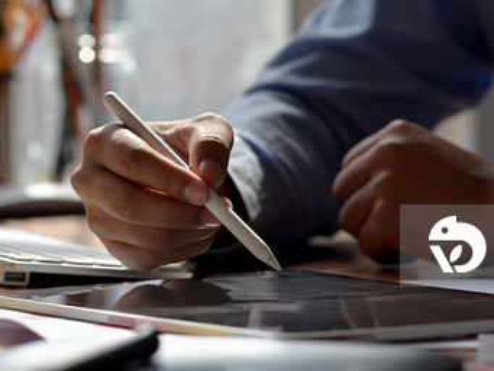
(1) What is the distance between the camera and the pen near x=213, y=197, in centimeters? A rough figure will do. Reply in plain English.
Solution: From the lens, the pen near x=213, y=197 is about 69 centimeters away.
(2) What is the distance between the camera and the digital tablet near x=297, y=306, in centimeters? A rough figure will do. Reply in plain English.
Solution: From the lens, the digital tablet near x=297, y=306 is about 63 centimeters away.
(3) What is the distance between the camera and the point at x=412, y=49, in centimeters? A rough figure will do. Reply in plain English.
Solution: From the lens, the point at x=412, y=49 is about 102 centimeters away.
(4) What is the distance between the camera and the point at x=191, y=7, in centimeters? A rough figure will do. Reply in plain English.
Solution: From the lens, the point at x=191, y=7 is about 150 centimeters away.
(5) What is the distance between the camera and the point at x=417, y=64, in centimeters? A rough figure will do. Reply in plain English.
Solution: From the lens, the point at x=417, y=64 is about 102 centimeters away.
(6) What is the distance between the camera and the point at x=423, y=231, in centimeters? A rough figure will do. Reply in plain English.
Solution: From the lens, the point at x=423, y=231 is about 79 centimeters away.
